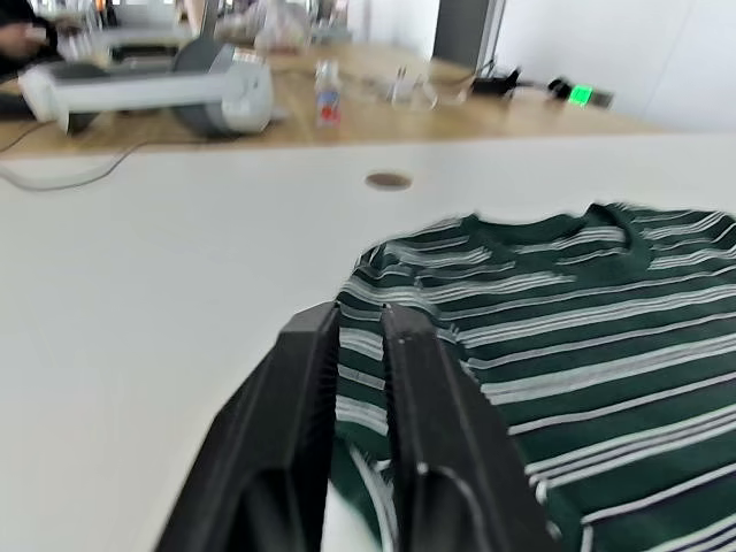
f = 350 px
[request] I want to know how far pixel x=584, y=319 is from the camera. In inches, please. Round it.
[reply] Depth: 8 inches.
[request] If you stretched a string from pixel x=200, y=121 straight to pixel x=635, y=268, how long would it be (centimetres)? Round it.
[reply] My estimate is 44 centimetres.
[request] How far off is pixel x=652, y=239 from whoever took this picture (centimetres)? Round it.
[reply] The depth is 27 centimetres.
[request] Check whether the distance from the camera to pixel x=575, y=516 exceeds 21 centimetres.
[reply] No.
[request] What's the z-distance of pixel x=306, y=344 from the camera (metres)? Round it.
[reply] The depth is 0.07 metres.
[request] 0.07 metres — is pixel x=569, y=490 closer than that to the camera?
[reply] No.
